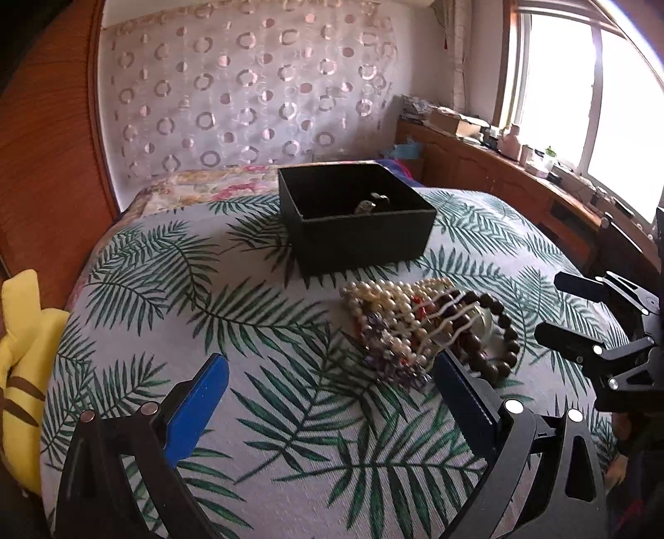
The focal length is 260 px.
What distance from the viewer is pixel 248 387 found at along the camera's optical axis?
14.6 cm

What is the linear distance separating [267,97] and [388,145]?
3.674 feet

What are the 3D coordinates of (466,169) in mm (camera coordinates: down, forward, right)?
(-727, 1372, 872)

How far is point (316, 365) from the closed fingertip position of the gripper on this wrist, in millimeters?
38

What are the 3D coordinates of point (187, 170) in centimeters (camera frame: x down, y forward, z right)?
(-88.7, 165.3, -113.7)

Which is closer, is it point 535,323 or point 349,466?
point 349,466

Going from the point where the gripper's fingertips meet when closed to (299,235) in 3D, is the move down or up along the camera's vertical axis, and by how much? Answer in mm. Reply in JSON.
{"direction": "up", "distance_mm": 72}

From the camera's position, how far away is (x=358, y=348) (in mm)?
173

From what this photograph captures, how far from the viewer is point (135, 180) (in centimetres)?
149.8

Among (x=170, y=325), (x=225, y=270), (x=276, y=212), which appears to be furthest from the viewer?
(x=276, y=212)

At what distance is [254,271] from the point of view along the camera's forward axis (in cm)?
22.3

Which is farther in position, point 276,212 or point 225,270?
point 276,212

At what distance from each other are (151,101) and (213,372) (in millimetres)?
2154

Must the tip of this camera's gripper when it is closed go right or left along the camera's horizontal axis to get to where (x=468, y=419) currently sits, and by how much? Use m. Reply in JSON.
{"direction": "right", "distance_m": 0.049}

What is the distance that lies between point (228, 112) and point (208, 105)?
16.9cm

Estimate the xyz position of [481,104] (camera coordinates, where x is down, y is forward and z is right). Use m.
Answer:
(-1.411, 1.397, 1.194)

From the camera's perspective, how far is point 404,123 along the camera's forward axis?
1.815 meters

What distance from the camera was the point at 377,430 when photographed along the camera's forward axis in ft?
0.429

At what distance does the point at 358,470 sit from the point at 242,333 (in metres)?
0.121

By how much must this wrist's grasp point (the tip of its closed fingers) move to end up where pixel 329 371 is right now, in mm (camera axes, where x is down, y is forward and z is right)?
(23, 28, -1)

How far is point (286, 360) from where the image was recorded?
16.3 cm

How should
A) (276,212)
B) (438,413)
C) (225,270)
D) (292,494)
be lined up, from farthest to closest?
(276,212) > (225,270) > (438,413) > (292,494)

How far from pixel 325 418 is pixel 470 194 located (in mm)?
451

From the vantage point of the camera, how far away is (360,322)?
0.183m

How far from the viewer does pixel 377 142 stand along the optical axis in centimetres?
196.8

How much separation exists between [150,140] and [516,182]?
2473mm
